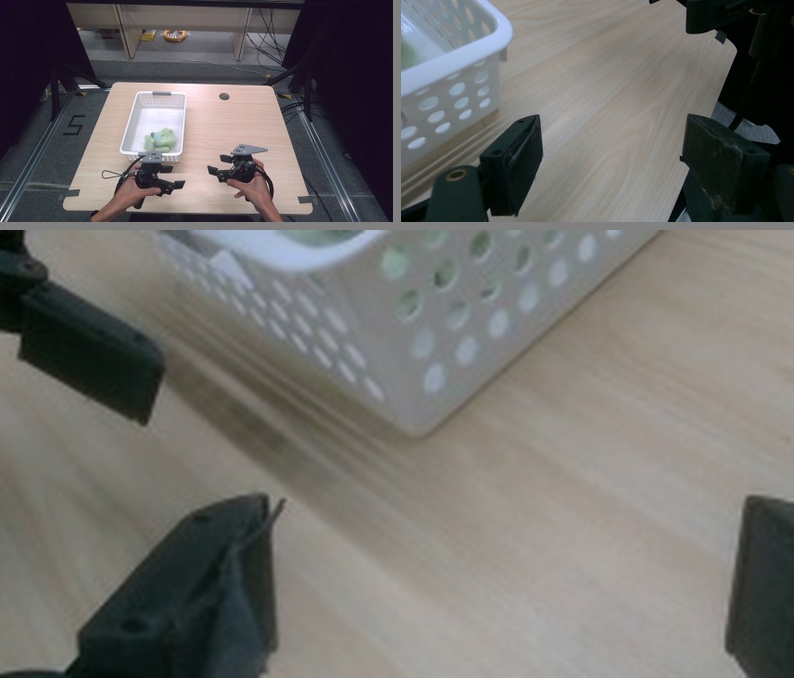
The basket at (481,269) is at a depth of 0.233 m.
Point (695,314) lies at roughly 0.257 m from the camera.
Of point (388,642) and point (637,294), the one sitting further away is point (637,294).
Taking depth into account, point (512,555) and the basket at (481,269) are 0.088 m apart.
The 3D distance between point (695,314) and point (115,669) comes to 0.240 m.
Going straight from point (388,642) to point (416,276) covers 0.105 m.
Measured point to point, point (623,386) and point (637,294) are 0.047 m apart.
